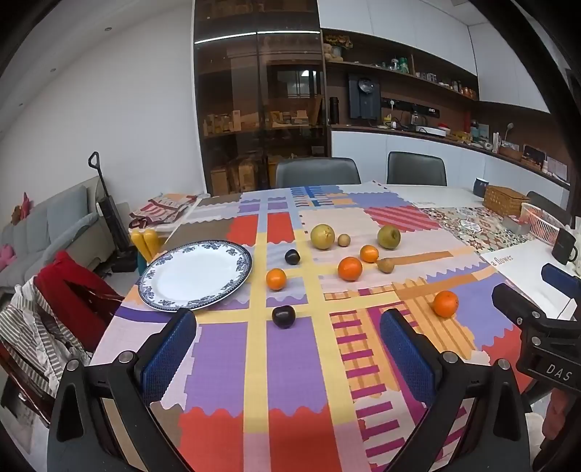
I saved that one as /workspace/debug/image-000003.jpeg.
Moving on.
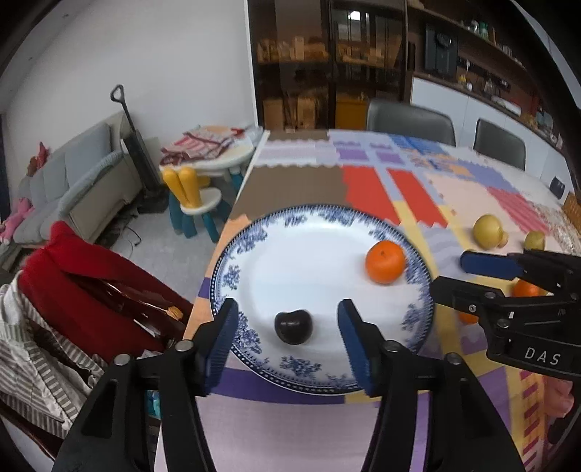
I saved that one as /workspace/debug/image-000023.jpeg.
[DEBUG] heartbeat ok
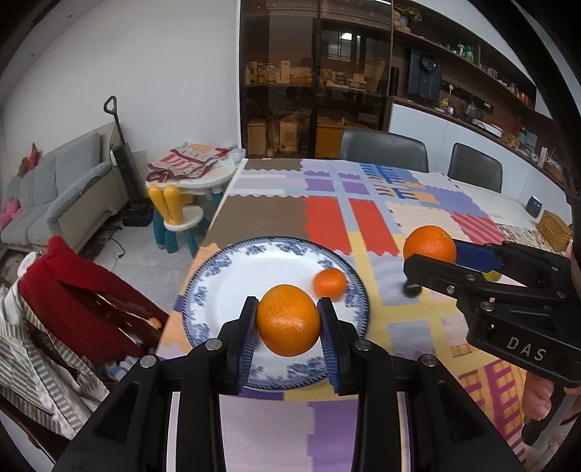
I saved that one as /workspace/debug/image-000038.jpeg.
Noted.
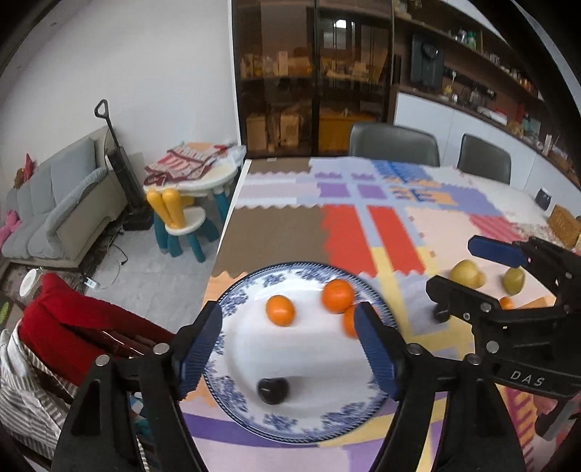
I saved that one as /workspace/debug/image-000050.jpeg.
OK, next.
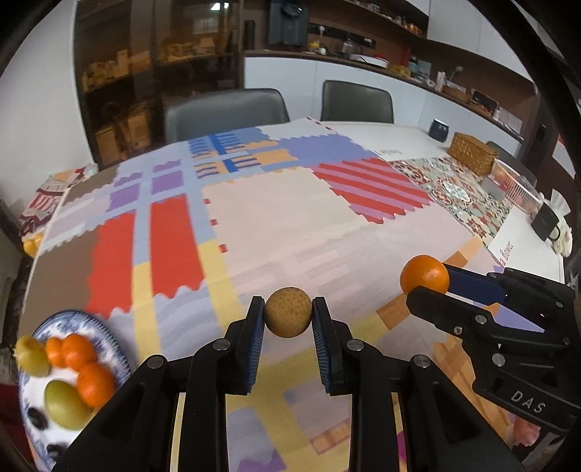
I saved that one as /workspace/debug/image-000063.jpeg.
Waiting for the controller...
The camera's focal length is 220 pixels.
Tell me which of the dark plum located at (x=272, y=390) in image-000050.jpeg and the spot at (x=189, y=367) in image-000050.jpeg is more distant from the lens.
The dark plum located at (x=272, y=390) in image-000050.jpeg
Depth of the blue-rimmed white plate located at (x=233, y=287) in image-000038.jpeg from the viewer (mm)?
269 millimeters
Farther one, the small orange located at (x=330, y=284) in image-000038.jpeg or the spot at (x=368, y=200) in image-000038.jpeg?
The spot at (x=368, y=200) in image-000038.jpeg
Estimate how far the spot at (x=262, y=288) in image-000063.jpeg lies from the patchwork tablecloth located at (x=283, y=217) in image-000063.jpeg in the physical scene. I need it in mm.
106 millimeters
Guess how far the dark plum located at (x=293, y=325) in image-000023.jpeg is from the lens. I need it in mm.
156 millimeters
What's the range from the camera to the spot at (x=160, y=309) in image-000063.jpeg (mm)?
185 millimeters
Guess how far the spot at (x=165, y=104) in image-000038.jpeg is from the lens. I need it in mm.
1209 millimeters
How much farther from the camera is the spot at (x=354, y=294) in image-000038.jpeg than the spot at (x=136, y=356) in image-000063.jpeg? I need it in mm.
109 millimeters
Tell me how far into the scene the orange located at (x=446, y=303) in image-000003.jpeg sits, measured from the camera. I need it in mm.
242 millimeters
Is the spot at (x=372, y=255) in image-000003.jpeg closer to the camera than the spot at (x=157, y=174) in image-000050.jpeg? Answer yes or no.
Yes
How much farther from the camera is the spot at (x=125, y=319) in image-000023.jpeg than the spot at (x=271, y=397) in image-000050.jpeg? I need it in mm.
119 millimeters
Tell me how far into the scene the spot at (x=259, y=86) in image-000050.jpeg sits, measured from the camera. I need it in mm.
1007 millimeters
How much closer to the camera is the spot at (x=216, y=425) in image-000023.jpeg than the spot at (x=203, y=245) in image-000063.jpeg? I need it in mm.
123 millimeters
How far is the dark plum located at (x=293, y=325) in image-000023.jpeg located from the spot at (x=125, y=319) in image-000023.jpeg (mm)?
305 millimeters
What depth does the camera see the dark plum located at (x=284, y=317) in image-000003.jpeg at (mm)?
267 millimeters
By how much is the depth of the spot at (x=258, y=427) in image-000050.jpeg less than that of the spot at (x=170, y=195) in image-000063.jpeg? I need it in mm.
160 millimeters
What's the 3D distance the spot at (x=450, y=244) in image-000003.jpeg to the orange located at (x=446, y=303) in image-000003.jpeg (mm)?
256 millimeters
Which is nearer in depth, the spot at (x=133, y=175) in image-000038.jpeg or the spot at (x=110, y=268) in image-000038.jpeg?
The spot at (x=110, y=268) in image-000038.jpeg
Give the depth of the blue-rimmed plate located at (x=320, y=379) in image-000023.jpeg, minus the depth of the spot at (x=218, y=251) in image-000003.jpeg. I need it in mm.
-303 millimeters
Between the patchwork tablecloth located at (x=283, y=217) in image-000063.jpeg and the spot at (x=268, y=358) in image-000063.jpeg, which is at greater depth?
The patchwork tablecloth located at (x=283, y=217) in image-000063.jpeg
